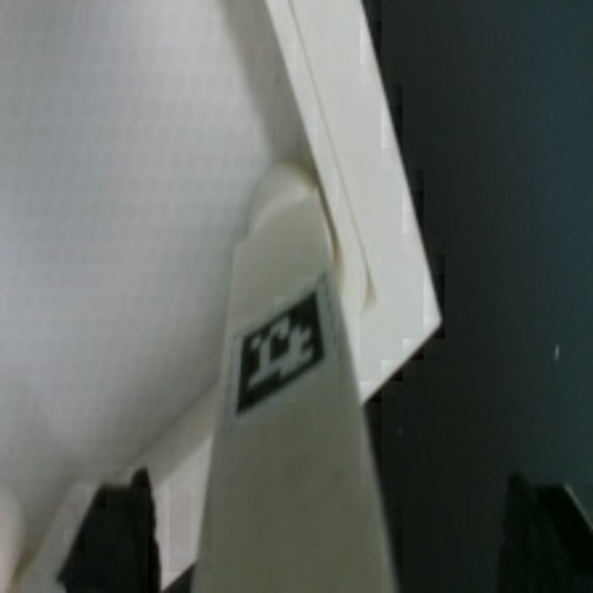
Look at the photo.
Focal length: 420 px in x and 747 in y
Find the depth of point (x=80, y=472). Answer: About 0.202 m.
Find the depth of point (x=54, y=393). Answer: About 0.192 m.
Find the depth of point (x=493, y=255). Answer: About 0.200 m.
